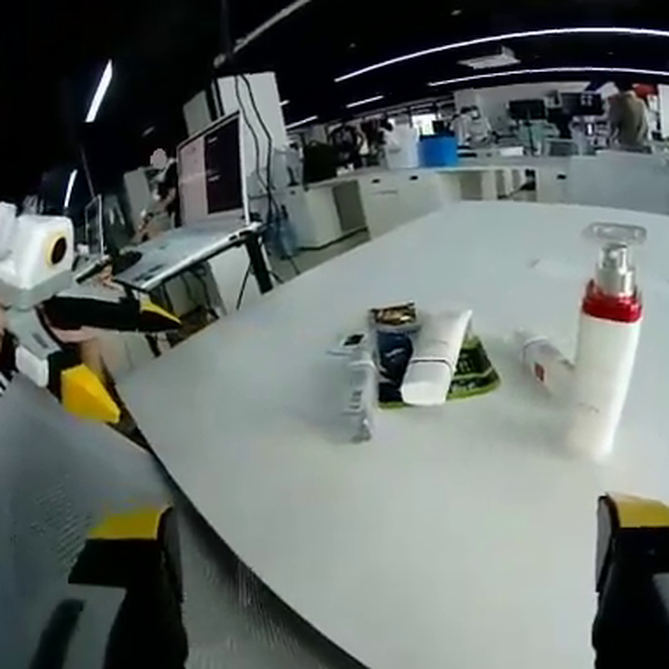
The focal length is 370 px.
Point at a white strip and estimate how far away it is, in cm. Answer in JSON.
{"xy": [558, 70], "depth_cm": 391.6}
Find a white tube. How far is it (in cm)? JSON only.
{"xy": [430, 372], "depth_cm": 32.0}
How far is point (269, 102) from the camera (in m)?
3.935
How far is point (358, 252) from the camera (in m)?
0.828
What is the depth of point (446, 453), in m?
0.277
